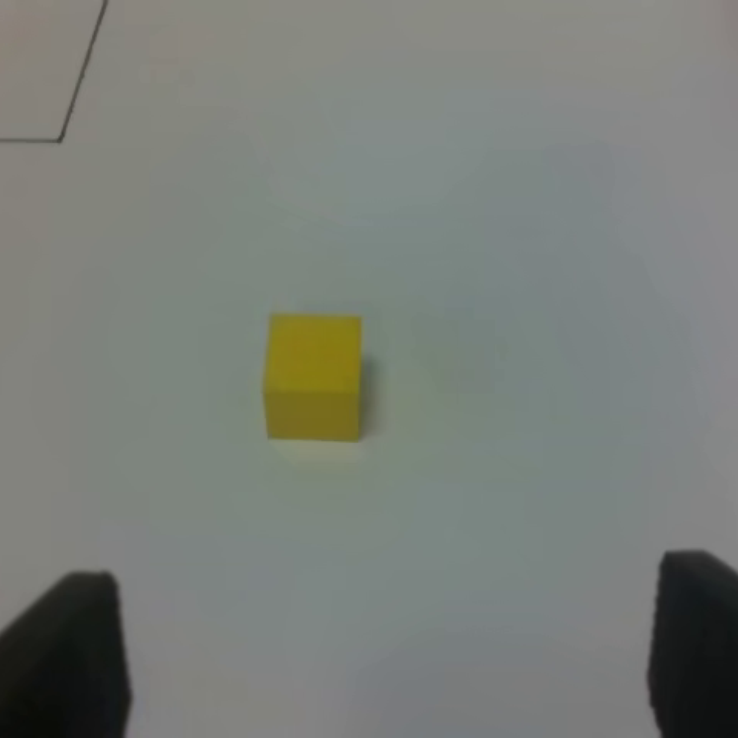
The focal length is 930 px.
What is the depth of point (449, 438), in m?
0.41
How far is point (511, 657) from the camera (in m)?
0.35
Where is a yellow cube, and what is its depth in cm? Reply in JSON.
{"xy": [312, 349], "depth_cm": 39.0}
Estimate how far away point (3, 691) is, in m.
0.09
